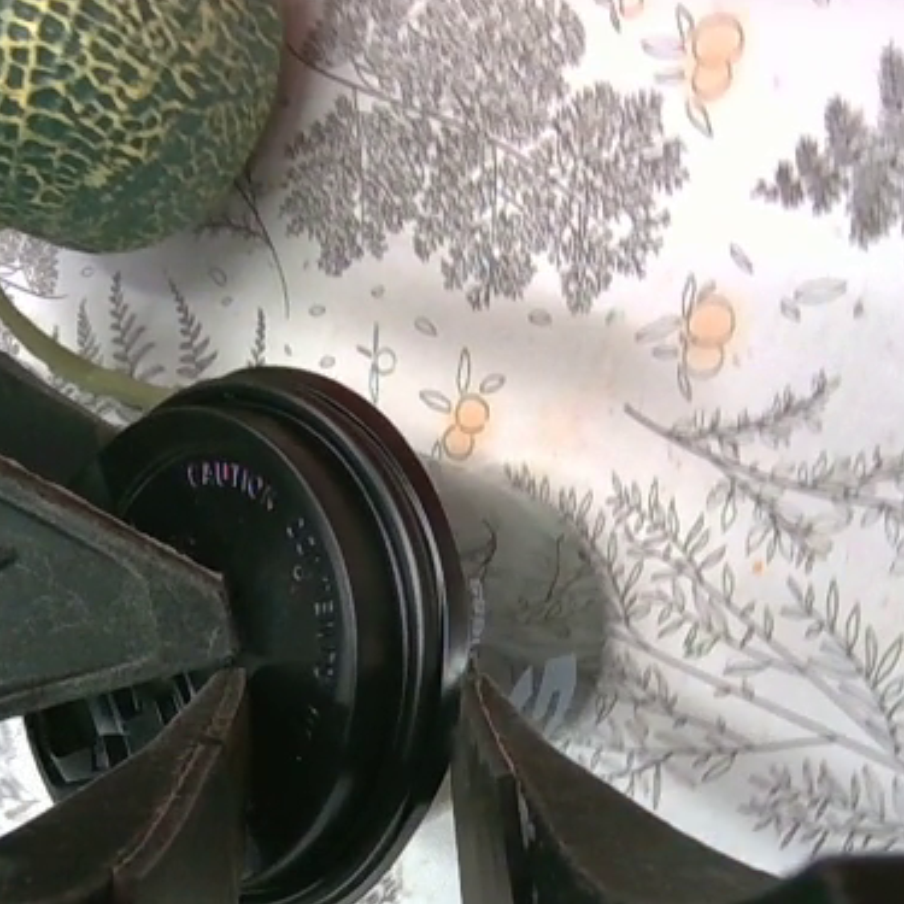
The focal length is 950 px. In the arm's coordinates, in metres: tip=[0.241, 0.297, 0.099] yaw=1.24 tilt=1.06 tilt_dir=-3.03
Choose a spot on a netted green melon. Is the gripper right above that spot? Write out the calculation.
Netted green melon: at (87, 116)
Spot straight below the gripper: (356, 693)
Error right in the picture ~ -0.081 m
Error up in the picture ~ 0.122 m
Picture right, in the arm's axes = (cos(yaw), sin(yaw)) = (cos(1.24), sin(1.24)) = (0.325, 0.946)
Picture up, in the arm's axes = (-sin(yaw), cos(yaw)) = (-0.946, 0.325)
Move = error right * picture right + error up * picture up = -0.081 * (0.325, 0.946) + 0.122 * (-0.946, 0.325) = (-0.142, -0.037) m
New position = tip + move = (0.241, 0.297) + (-0.142, -0.037) = (0.099, 0.260) m
Distance to move = sqrt((-0.142)**2 + (-0.037)**2) = 0.147 m
Lined up (within 0.02 m)? 0.147 >= 0.02, so no
